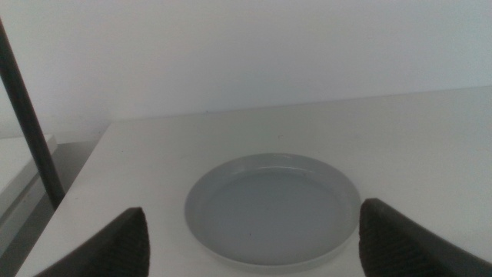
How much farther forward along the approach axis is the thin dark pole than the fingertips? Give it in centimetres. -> About 28.0cm.
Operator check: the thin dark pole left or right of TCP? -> Left.
